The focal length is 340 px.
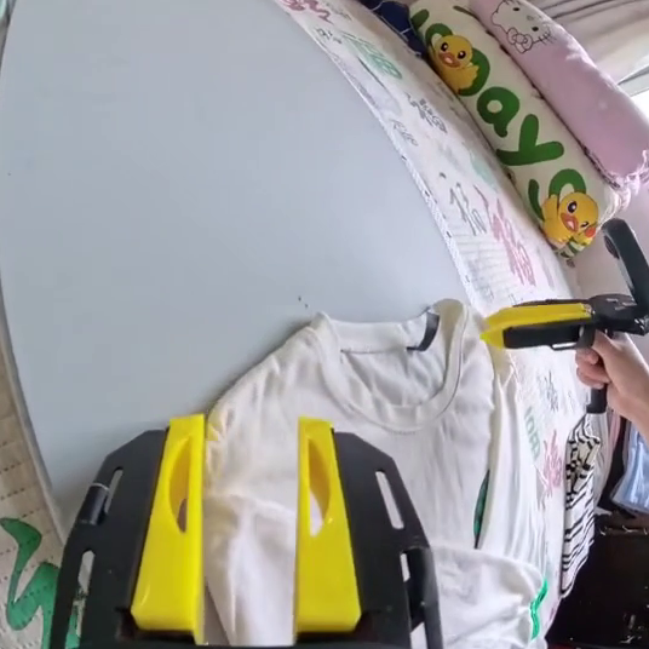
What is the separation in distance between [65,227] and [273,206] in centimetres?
16.4

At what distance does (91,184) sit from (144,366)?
5.50 inches

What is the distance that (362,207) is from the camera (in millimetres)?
370

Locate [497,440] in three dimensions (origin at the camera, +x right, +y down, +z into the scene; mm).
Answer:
(218, 128, 382)

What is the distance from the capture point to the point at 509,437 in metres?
0.407

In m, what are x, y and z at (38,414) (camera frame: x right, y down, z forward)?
(-0.146, 0.038, 0.129)

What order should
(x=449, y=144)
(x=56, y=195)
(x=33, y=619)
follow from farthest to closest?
(x=449, y=144), (x=56, y=195), (x=33, y=619)

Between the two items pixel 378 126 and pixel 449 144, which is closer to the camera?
pixel 378 126

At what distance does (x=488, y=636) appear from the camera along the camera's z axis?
291 mm

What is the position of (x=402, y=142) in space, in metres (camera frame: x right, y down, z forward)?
(0.139, -0.308, 0.547)

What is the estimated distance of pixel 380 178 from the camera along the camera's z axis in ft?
1.396

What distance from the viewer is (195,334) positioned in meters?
0.202

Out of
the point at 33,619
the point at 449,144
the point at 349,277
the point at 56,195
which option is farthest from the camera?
the point at 449,144

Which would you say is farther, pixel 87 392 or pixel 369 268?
pixel 369 268

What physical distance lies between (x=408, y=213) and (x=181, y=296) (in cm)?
32.6

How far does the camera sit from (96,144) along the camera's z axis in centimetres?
20.9

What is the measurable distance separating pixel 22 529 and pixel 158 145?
29.0 cm

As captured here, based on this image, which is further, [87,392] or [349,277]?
[349,277]

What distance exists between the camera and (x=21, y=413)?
0.421 ft

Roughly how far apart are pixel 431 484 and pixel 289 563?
0.163 meters

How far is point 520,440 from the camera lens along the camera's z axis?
0.419 metres

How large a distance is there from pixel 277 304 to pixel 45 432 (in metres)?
0.174

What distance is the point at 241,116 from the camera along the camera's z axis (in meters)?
0.315
